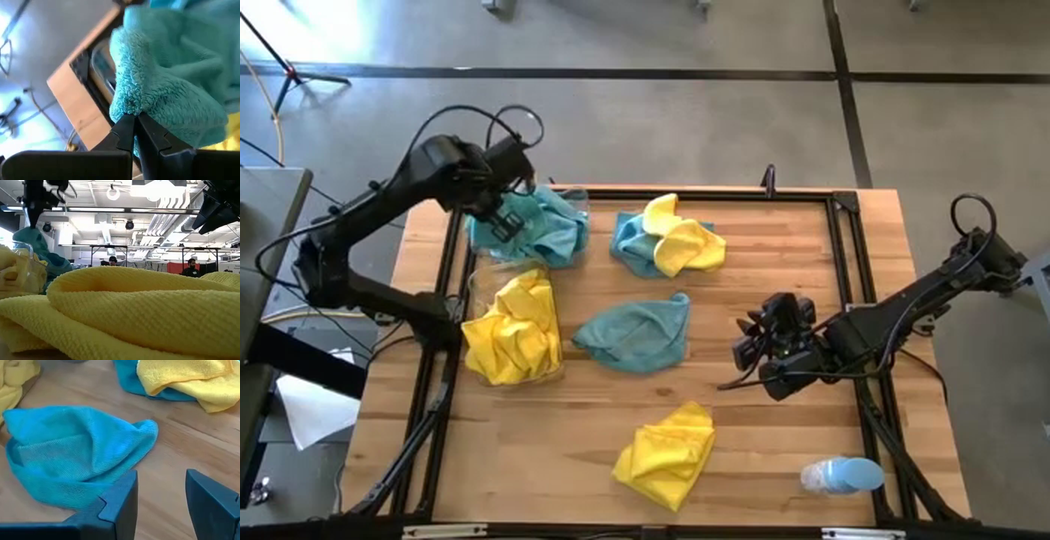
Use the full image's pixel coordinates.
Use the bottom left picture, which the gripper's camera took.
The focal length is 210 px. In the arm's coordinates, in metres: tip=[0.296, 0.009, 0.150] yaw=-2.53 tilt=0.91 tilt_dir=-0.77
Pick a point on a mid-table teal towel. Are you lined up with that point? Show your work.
Mid-table teal towel: at (78, 451)
Going straight down, the gripper lands at: (186, 527)
Offset right in the image: about -0.145 m
Offset up in the image: about 0.104 m
Image right, in the arm's axes = (cos(yaw), sin(yaw)) = (cos(-2.53), sin(-2.53)) = (-0.819, -0.574)
Image up, in the arm's axes = (-sin(yaw), cos(yaw)) = (0.574, -0.819)
Move = offset right * image right + offset up * image up = -0.145 * (-0.819, -0.574) + 0.104 * (0.574, -0.819) = (0.178, -0.002) m
Goal = tip + move = (0.296, 0.009) + (0.178, -0.002) = (0.474, 0.007) m
Distance to move = sqrt(0.178^2 + (-0.002)^2) = 0.178 m
Lined up (within 0.02 m)? 0.178 >= 0.02, so no
